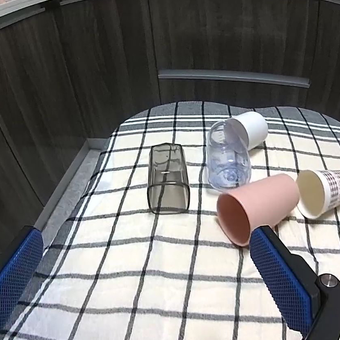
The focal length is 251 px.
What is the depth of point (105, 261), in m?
0.306
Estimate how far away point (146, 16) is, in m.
0.764
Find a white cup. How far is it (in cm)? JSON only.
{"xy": [249, 130], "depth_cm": 39.4}
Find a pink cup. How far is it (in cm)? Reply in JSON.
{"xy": [257, 206], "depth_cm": 26.9}
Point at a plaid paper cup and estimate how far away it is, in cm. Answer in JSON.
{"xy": [326, 191], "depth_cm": 26.8}
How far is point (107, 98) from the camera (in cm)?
102.7
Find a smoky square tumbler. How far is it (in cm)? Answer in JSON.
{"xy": [168, 179], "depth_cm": 32.1}
